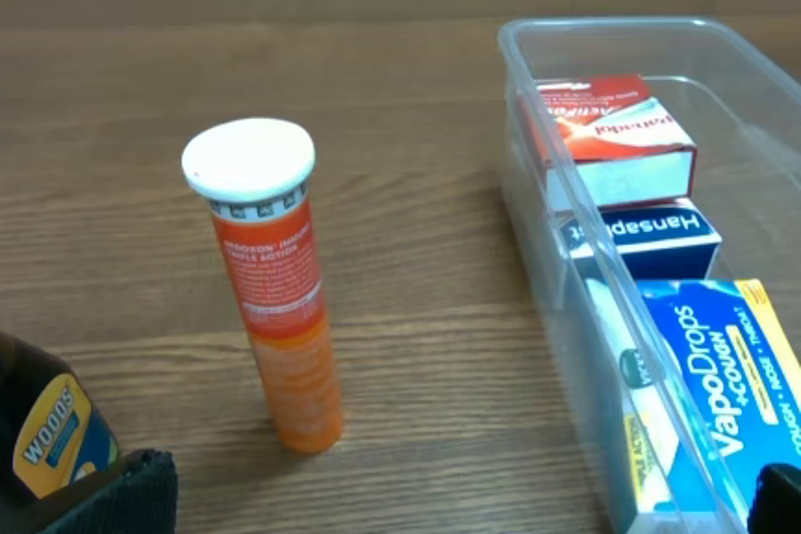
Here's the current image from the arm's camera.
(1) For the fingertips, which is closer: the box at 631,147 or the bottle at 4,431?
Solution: the bottle
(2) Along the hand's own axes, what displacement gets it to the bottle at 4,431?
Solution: left: 12.9 cm, down: 4.2 cm and forward: 6.1 cm
